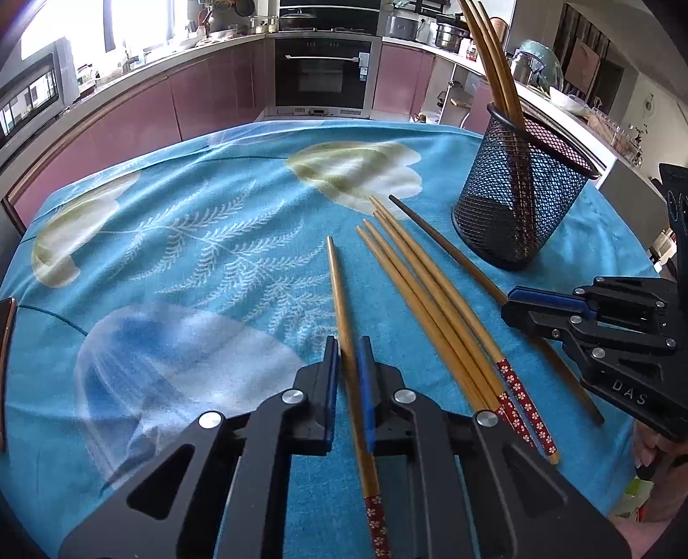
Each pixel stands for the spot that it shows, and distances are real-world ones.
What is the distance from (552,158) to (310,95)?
92.23 inches

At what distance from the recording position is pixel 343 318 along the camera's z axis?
13.7 centimetres

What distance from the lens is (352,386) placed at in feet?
0.383

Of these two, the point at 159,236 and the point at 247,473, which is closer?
the point at 247,473

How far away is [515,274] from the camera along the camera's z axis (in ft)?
0.561

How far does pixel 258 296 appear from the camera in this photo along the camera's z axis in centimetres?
14.2

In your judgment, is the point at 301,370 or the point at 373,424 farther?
the point at 301,370

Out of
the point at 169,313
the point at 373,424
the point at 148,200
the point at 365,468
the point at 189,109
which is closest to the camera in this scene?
the point at 373,424

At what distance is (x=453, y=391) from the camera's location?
0.120 metres

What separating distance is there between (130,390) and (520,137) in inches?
9.92

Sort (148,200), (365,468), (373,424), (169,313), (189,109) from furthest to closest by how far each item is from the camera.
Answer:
(189,109)
(148,200)
(169,313)
(365,468)
(373,424)

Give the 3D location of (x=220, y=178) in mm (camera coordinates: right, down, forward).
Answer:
(-106, -87, 202)

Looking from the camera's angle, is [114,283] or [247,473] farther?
[114,283]

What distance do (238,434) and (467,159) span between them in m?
0.320

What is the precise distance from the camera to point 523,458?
4.8 cm

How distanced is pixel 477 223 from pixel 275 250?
0.139 metres

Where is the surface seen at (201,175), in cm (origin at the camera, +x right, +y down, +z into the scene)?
(-12.7, -9.2, 20.1)

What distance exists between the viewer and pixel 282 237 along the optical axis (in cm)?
17.0

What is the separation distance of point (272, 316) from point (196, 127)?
121.3 cm

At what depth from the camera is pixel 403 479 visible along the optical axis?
3.70 inches

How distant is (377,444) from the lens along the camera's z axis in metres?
0.066

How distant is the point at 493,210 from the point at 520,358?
0.097 meters

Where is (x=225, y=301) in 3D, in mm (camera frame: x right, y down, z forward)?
(-65, 12, 137)
